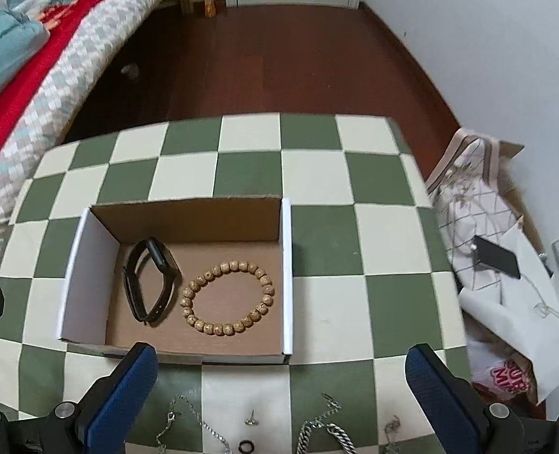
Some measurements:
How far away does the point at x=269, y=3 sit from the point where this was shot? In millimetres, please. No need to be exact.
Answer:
It's 1721 mm away.
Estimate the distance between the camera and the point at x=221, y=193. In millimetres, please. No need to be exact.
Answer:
About 323 mm from the camera.
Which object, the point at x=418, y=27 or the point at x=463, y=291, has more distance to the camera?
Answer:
The point at x=418, y=27 is further.
